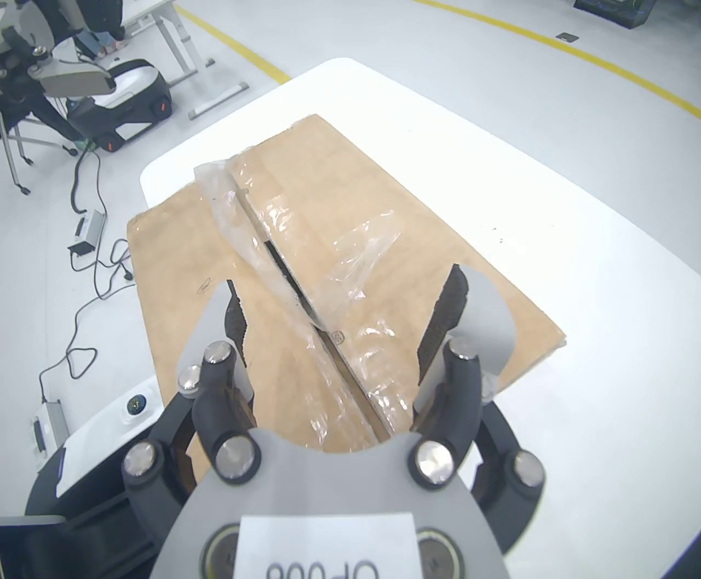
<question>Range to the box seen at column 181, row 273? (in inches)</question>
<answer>8.8 inches</answer>
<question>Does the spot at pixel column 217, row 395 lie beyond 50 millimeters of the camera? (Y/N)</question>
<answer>Y</answer>
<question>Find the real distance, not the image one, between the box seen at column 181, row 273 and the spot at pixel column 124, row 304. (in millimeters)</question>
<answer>1329 millimeters</answer>
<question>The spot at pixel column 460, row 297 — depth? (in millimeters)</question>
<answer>92 millimeters</answer>
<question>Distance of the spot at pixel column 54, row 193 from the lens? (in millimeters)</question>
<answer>1761 millimeters</answer>
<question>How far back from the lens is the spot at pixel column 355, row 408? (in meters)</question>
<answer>0.155 meters</answer>
